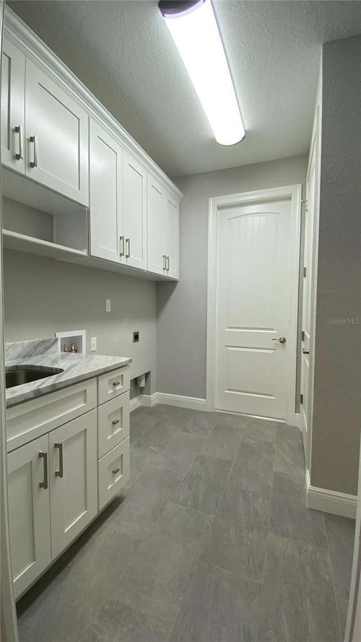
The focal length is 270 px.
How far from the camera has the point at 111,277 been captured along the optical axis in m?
2.40

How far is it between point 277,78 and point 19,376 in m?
2.40

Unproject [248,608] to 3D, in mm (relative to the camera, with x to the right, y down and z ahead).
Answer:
(262, 1108, 1027)

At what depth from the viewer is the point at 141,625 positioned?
970mm

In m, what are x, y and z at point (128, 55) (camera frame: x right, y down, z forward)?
(-0.30, -1.54, 1.55)

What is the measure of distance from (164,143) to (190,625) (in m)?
3.06

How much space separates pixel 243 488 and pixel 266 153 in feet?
9.25

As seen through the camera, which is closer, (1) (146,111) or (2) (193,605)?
(2) (193,605)

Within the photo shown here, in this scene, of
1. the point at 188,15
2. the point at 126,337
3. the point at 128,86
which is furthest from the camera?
the point at 126,337

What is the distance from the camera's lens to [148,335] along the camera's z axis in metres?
3.05

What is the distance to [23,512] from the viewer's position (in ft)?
3.20

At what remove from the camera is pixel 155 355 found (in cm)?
319

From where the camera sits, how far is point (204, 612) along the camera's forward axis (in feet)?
3.33

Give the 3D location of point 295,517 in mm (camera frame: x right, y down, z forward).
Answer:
(641, 1097, 1489)

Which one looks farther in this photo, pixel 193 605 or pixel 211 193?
pixel 211 193

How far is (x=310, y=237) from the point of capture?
83.8 inches

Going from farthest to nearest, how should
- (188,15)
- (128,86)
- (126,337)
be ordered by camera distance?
(126,337), (128,86), (188,15)

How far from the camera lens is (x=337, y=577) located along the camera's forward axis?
1149 mm

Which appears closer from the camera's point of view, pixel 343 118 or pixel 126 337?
pixel 343 118

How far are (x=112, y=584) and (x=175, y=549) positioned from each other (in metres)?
0.31

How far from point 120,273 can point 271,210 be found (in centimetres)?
165

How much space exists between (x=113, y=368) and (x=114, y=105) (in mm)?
1908

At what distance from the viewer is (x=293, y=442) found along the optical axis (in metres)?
2.33
